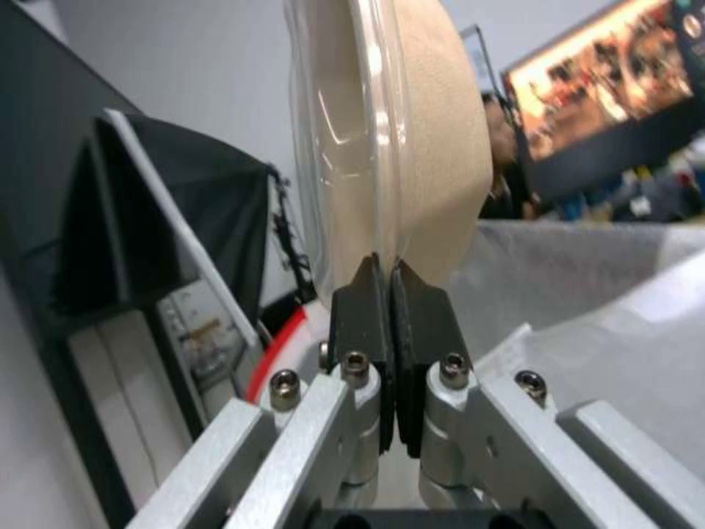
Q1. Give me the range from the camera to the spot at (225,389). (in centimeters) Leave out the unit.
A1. 115.6

